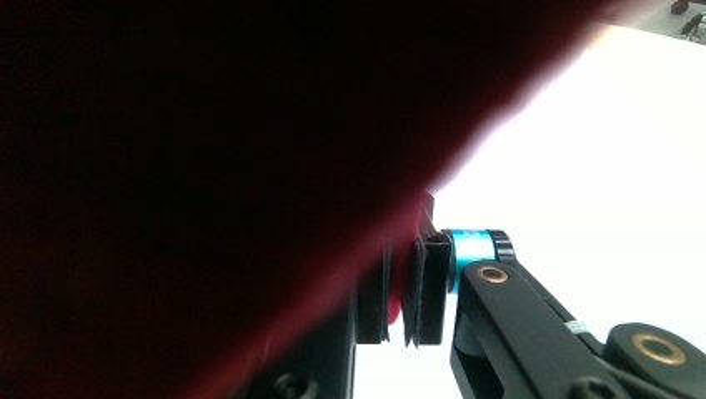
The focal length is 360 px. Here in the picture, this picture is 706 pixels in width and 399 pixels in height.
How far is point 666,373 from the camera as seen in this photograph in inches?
1.86

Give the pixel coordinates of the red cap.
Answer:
(207, 167)

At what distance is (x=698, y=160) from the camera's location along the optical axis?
27.2cm

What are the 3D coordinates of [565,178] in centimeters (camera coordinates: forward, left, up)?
(27.7, -16.3, 1.6)

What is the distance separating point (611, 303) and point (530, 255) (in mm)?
50

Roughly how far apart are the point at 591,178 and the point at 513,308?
0.876 feet

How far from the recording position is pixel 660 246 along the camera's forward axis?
228 mm

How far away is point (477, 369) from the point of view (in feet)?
0.230

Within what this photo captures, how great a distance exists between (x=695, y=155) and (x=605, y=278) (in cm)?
14.8

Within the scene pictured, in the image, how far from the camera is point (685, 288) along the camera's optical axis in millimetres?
207

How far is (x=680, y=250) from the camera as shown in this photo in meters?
0.224

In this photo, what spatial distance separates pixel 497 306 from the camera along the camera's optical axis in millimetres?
61

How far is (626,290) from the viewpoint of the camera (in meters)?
0.210

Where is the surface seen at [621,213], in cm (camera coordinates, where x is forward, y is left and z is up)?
(24.9, -18.7, -1.0)

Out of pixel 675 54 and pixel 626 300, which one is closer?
pixel 626 300

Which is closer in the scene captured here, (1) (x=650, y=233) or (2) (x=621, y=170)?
(1) (x=650, y=233)

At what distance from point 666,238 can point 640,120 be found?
13.0 centimetres

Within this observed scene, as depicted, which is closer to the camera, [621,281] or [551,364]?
[551,364]
